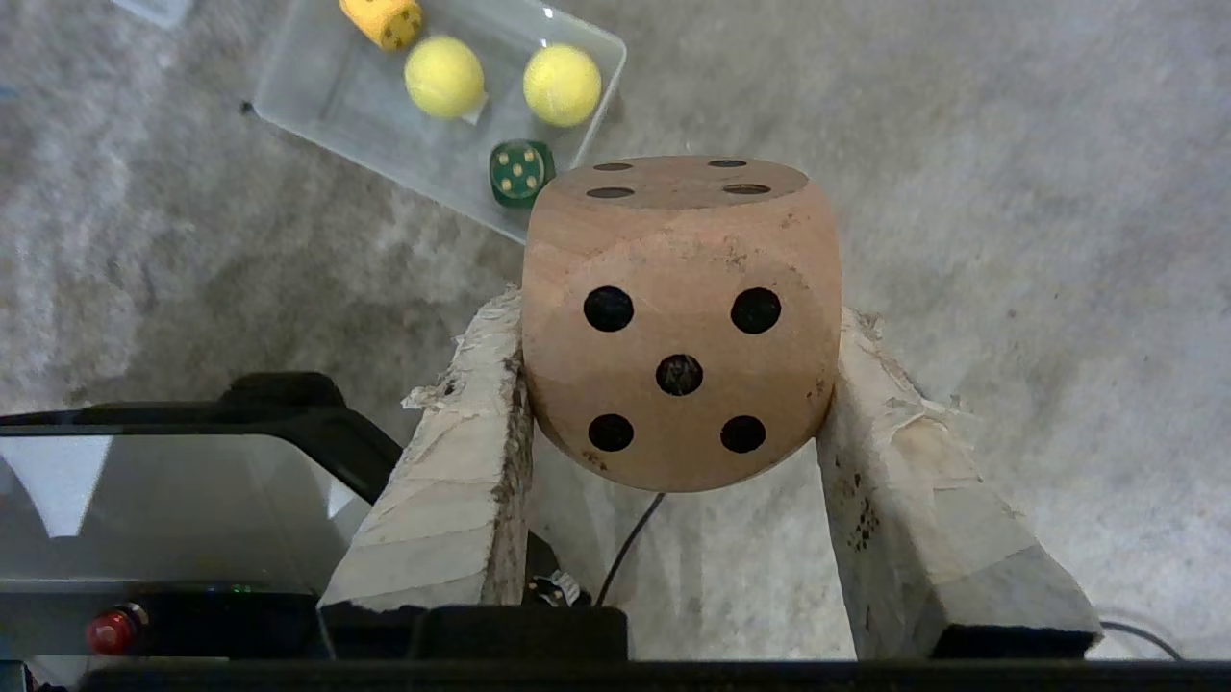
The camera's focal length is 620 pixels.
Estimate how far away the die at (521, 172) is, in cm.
50.3
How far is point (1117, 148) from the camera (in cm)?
54.2
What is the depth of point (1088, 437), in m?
0.577
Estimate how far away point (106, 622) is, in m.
0.367
